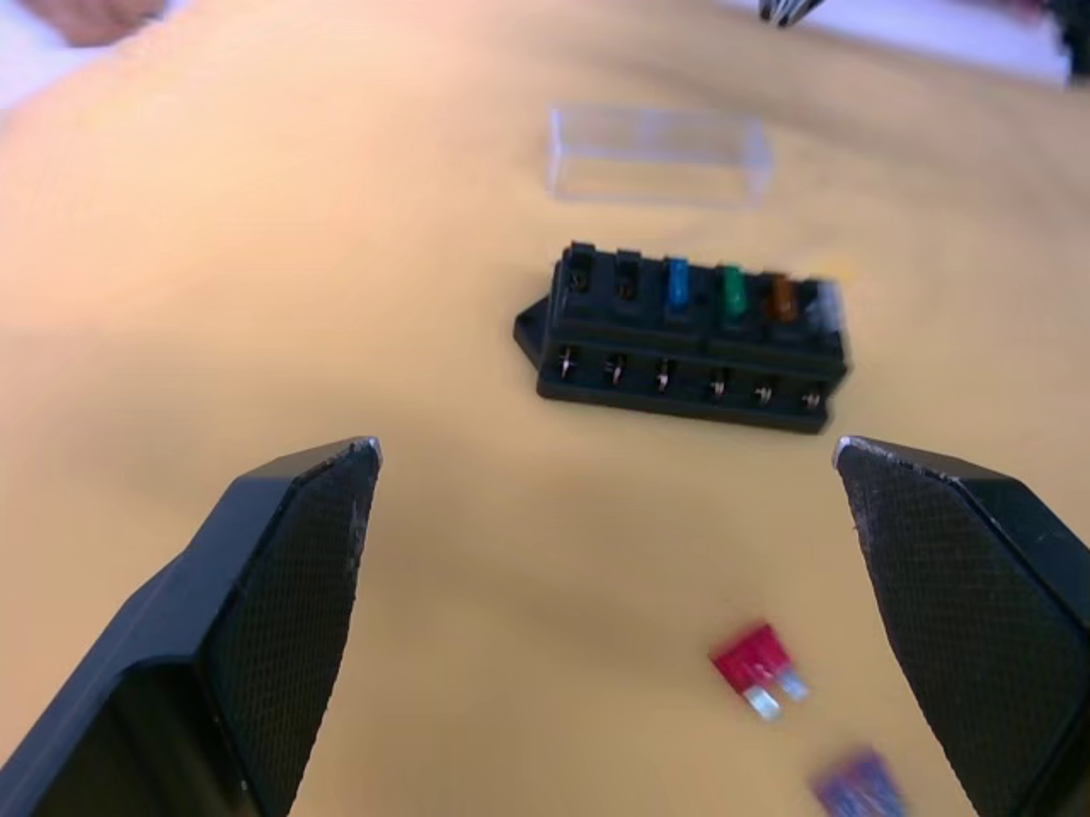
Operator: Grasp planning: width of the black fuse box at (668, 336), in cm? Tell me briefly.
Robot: Maybe 4.7 centimeters.
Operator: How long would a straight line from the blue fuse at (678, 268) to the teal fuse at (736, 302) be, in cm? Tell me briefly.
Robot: It comes to 2.1 centimeters.
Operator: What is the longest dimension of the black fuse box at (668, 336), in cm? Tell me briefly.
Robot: Roughly 10.3 centimeters.
